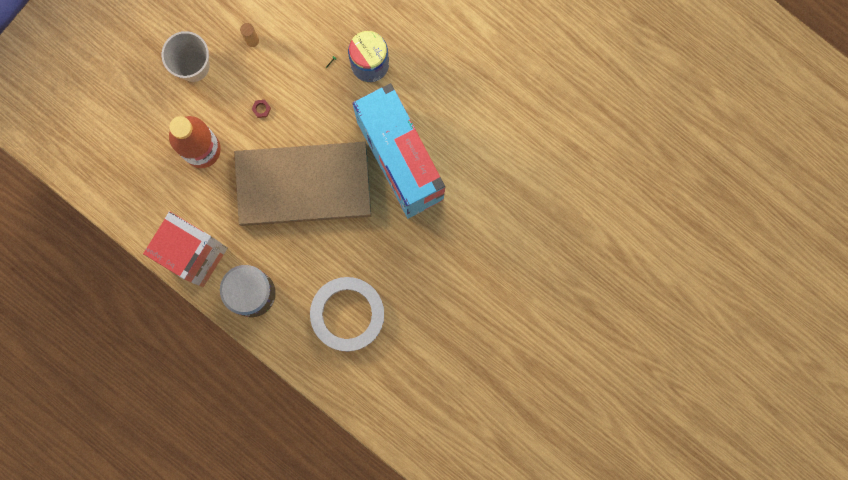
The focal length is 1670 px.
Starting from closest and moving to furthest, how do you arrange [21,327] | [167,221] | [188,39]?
[167,221]
[188,39]
[21,327]

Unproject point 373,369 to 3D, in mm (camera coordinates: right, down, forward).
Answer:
(-78, 199, 2559)

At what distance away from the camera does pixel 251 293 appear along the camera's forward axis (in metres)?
2.458

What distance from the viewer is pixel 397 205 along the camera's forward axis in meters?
2.580

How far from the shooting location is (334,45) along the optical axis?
2.600m

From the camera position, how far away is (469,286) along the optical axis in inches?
101.18

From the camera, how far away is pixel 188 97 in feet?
8.507

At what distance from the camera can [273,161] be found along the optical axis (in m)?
2.555

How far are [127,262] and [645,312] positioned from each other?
1255 mm

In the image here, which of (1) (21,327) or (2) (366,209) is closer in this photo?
(2) (366,209)

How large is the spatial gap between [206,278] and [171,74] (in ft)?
1.070

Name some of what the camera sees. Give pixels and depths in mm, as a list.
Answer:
- can [247, 291]: 2458 mm
- jar [368, 56]: 2478 mm

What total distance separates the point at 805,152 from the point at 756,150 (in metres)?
0.076

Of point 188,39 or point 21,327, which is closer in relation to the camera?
point 188,39

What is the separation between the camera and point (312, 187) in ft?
8.371

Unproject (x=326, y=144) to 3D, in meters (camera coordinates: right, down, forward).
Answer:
(-0.150, -0.147, 2.557)

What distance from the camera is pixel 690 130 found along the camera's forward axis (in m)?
2.591

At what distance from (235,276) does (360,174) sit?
0.255 metres
